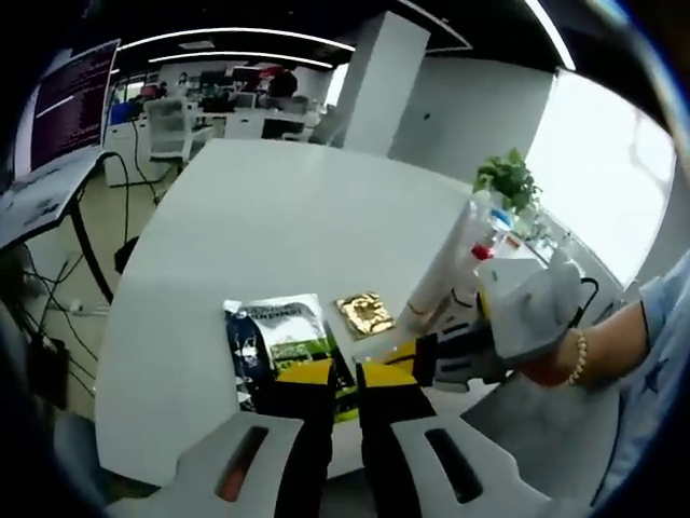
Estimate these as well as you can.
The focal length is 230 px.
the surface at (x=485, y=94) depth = 6.7 ft
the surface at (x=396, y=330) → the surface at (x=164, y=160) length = 6.6 ft
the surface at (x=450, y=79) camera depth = 8.0 ft
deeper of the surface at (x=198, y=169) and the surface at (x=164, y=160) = the surface at (x=164, y=160)
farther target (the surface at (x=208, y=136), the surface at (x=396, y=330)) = the surface at (x=208, y=136)
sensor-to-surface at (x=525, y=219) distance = 2.2 ft
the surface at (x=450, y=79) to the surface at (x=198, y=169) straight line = 12.2 ft
